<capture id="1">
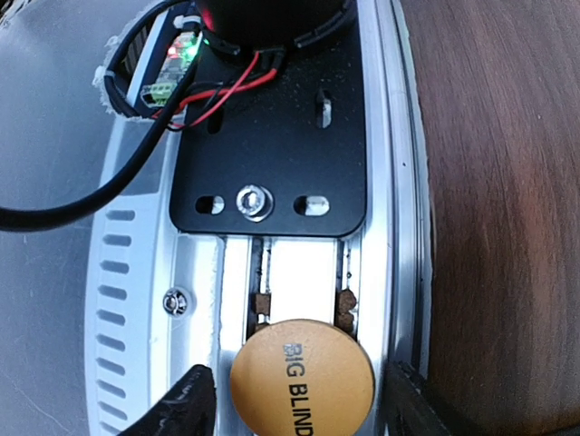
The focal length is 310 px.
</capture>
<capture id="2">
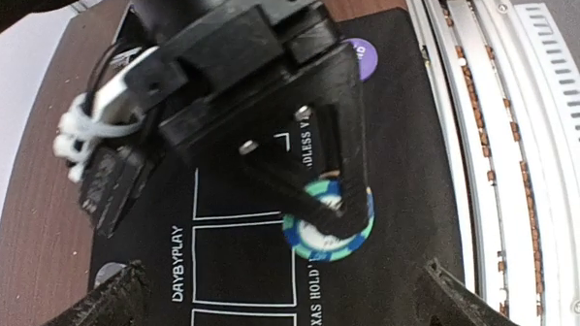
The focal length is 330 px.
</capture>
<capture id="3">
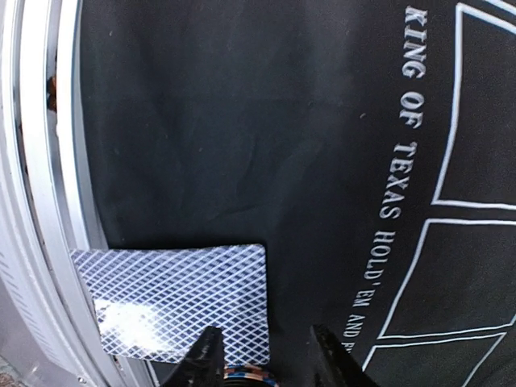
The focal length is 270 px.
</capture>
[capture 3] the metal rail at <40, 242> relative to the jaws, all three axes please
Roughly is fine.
14 cm to the left, 1 cm up, 4 cm forward
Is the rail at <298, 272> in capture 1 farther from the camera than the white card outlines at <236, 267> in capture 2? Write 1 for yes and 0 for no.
0
